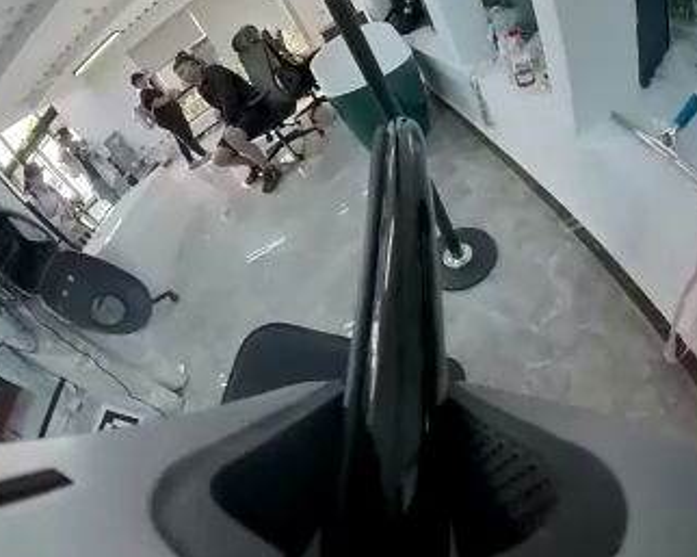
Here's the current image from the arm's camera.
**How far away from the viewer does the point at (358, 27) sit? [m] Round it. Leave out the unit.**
0.6

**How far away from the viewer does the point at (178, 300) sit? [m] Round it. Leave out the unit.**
2.2

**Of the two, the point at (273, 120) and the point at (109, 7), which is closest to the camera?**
point at (273, 120)

